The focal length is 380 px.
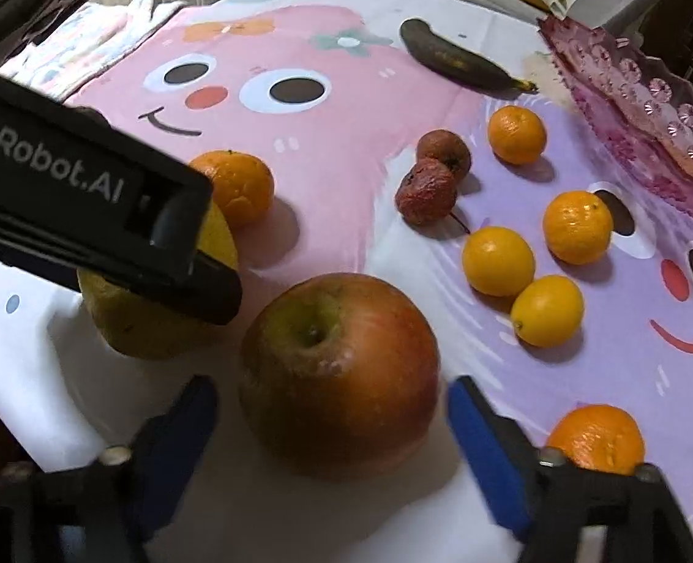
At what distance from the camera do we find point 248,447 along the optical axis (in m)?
0.13

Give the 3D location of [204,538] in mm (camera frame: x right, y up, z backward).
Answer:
(-54, -101, -113)

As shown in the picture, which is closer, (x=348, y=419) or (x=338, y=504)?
(x=348, y=419)

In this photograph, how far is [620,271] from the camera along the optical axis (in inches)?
7.28

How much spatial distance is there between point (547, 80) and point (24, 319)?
1.538 feet

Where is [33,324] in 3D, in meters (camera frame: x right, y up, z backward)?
(-0.170, -0.024, -0.151)

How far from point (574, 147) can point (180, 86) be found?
32.3 cm

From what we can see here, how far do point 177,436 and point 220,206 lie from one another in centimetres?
10.3

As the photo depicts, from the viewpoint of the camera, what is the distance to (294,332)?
10.8 cm

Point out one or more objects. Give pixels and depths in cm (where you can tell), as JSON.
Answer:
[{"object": "cartoon tablecloth", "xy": [331, 116], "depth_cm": 23.6}, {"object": "red apple", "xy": [340, 373], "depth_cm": 9.8}, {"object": "yellow citrus", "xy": [147, 318], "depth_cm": 11.2}, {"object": "blackened banana", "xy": [460, 58], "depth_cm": 25.3}, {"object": "pink glass dish", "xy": [668, 122]}]

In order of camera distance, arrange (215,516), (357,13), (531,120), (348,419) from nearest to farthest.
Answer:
(348,419) < (215,516) < (531,120) < (357,13)

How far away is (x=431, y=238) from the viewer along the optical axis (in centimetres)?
18.7

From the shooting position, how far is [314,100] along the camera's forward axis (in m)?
0.25

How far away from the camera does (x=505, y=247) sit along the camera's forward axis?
155mm

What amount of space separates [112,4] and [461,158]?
6.625 ft

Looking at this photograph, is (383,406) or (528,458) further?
(383,406)

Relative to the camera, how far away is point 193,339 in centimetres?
12.9

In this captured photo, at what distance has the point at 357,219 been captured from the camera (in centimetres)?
19.1
